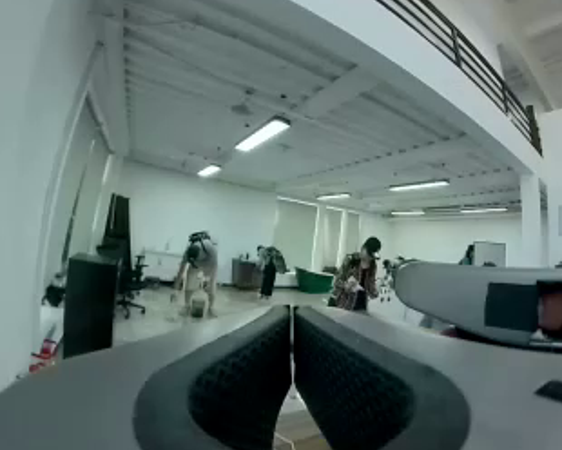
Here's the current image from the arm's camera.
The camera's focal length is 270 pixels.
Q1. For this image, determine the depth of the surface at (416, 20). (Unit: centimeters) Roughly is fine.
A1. 200 cm

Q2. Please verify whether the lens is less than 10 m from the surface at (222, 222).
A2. yes

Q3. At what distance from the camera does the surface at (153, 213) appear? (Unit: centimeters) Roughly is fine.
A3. 556 cm

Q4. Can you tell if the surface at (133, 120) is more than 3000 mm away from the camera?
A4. yes

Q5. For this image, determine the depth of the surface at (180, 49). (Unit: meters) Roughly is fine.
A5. 1.98 m

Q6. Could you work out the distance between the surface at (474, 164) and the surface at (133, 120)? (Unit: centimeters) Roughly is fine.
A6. 552 cm

